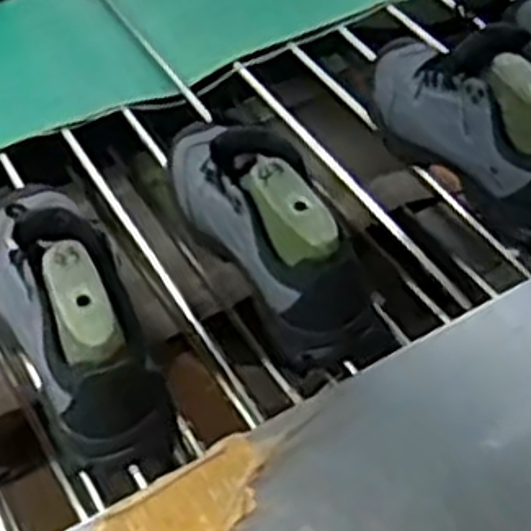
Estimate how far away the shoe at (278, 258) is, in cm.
90.4
